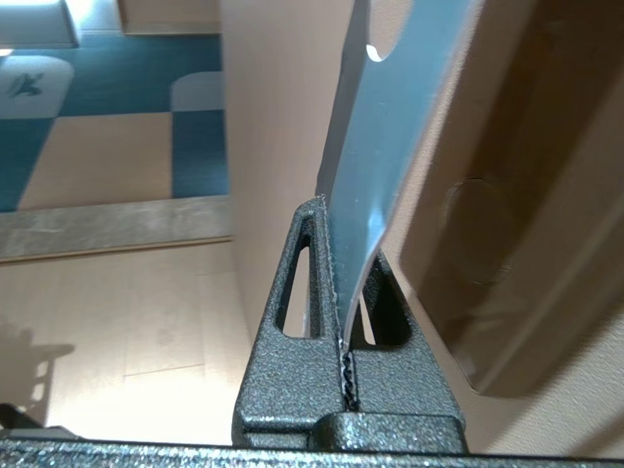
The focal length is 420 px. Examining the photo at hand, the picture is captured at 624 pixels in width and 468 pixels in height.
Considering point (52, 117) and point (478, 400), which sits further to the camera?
point (52, 117)

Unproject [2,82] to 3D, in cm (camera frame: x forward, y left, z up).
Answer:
(225.1, 174.8, 85.9)

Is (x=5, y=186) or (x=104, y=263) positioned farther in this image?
(x=5, y=186)

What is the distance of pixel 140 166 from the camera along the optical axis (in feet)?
5.64

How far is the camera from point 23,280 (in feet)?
4.10

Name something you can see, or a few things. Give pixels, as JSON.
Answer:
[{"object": "blue card", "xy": [383, 149]}]

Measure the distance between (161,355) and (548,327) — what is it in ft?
3.68

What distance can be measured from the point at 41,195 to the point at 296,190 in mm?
1519

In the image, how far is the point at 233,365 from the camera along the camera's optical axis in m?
1.09

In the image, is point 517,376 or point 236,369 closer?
point 517,376

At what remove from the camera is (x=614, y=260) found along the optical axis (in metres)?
0.10

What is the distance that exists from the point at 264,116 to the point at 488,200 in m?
0.44

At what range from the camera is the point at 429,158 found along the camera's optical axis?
16.8 centimetres

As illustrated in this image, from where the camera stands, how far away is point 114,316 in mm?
1177

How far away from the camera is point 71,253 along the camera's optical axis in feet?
4.35

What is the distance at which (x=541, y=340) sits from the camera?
12.8 centimetres

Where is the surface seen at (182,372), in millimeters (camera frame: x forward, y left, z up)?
(1067, 339, -360)

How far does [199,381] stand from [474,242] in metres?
1.04
